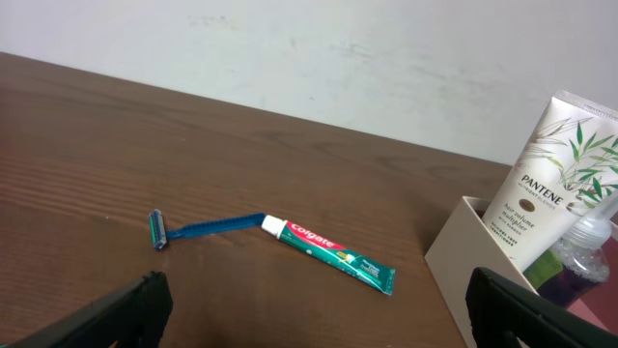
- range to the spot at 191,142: 45.7 cm
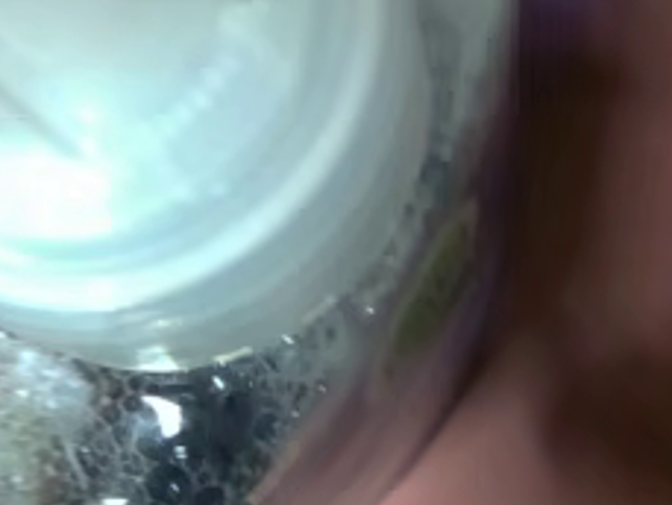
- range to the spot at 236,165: 6.9 cm
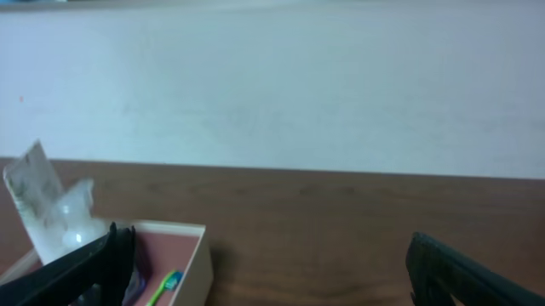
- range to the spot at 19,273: 29.8 cm
